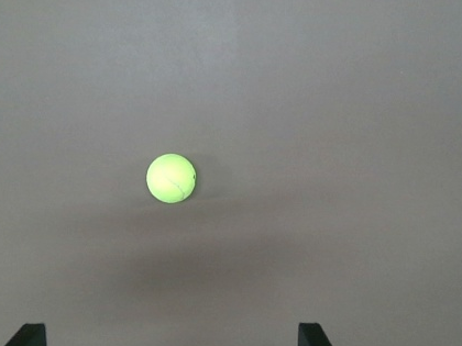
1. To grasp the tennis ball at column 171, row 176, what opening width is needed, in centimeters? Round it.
About 6 cm.
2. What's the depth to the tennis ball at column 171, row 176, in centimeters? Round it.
Somewhere near 55 cm.
